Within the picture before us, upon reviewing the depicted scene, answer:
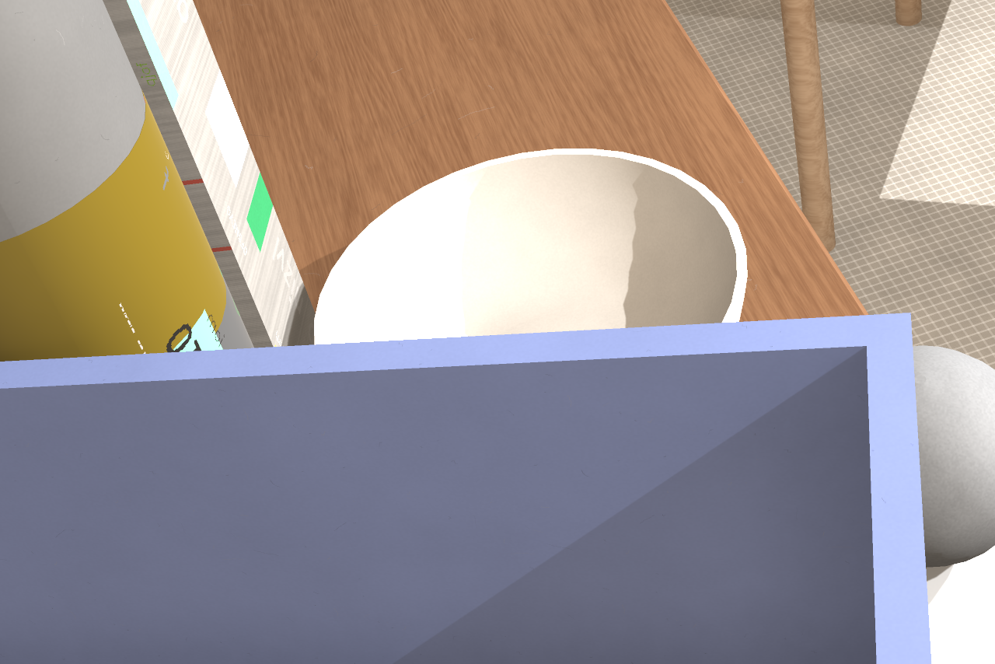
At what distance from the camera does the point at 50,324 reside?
0.38 metres

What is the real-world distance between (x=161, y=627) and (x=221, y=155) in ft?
0.43

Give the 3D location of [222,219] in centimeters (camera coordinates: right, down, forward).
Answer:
(-7.7, -3.1, 45.3)

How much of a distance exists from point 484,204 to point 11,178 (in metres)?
0.21

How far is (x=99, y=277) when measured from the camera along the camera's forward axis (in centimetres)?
37.5

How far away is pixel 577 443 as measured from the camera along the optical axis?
0.35m

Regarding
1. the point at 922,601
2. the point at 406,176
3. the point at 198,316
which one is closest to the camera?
the point at 922,601

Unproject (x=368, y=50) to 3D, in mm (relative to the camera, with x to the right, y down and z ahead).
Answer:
(-53, -117, 672)

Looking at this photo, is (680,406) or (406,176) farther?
(406,176)

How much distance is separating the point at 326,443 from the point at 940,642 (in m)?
0.17

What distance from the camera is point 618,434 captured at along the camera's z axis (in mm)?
351

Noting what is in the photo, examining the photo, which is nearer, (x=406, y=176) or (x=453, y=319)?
(x=453, y=319)

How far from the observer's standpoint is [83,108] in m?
0.36

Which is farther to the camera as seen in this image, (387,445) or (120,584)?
(120,584)

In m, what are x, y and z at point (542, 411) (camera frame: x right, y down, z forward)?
(0.010, 0.017, 0.349)

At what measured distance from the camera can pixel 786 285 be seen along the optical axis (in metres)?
0.52

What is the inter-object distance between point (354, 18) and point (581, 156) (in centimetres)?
20.9

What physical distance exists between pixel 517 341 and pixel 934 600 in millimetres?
148

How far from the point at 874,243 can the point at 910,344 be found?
125.1 centimetres

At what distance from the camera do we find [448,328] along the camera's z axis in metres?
0.52

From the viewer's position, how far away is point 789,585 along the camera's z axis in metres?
0.38

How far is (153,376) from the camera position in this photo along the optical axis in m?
0.36

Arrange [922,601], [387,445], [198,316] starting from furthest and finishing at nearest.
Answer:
1. [198,316]
2. [387,445]
3. [922,601]
